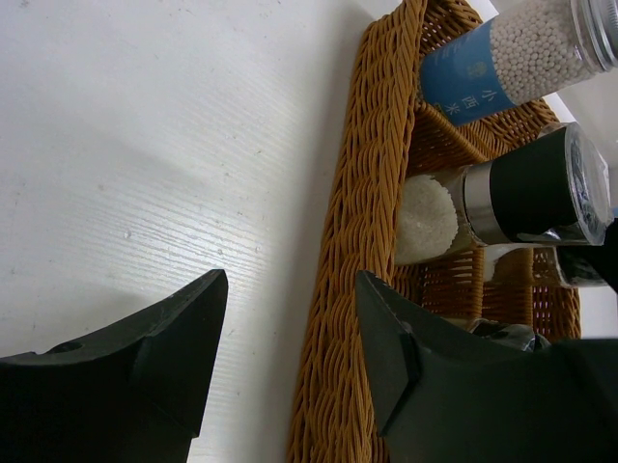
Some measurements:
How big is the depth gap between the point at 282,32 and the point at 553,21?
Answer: The point at 282,32 is 2.1 inches farther back.
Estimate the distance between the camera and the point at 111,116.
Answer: Estimated at 7.2 inches.
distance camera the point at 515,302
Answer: 12.5 inches.
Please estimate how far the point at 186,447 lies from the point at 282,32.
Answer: They're about 10.0 inches apart.
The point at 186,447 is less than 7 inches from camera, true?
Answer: Yes.
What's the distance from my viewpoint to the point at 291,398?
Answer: 8.9 inches from the camera.
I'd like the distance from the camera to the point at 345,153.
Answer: Close to 10.6 inches.
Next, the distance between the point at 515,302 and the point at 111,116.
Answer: About 12.9 inches, straight-line.
